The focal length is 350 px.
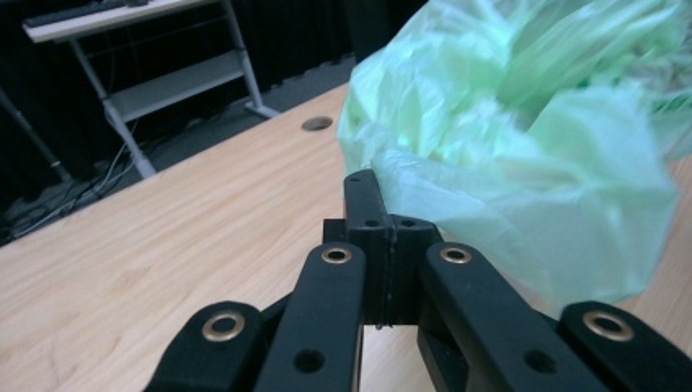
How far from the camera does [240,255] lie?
0.348m

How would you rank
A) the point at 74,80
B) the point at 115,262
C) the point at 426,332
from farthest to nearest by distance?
the point at 74,80 > the point at 115,262 > the point at 426,332

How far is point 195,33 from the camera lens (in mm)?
1941

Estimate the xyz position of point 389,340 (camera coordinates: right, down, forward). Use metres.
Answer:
(0.033, 0.107, 0.259)

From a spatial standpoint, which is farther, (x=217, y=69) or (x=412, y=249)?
(x=217, y=69)

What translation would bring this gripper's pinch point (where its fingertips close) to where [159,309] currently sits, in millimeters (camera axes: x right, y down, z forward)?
(-174, 94, 197)

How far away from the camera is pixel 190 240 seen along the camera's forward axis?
1.235 ft

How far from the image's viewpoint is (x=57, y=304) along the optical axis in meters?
0.330

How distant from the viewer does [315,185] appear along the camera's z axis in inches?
16.66

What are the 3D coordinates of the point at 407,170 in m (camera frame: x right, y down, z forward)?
(0.022, -0.009, 0.124)

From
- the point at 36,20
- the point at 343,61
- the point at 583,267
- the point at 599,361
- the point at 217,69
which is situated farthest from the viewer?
the point at 343,61

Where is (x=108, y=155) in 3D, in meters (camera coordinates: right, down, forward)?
(-1.307, -0.218, 1.944)

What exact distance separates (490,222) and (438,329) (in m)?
0.038

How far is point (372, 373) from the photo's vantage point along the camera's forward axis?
0.792 ft

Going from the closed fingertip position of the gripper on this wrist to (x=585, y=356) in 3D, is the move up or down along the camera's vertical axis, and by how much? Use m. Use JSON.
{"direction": "down", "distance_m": 0.019}

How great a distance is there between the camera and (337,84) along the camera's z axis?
2.376 metres

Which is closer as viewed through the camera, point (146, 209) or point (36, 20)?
point (146, 209)

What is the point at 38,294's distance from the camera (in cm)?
34.4

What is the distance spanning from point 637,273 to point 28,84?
2182mm

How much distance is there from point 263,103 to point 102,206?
1.934 metres

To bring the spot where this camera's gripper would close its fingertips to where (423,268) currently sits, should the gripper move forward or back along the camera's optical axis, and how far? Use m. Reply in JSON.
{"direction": "back", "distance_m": 0.034}

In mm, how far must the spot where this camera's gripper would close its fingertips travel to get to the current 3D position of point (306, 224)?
265

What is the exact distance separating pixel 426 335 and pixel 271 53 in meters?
2.471

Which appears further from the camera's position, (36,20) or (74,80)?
(74,80)

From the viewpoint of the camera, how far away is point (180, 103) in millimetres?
2115

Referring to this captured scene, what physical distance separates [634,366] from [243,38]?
2.404m

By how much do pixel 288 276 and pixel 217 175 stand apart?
0.218 metres
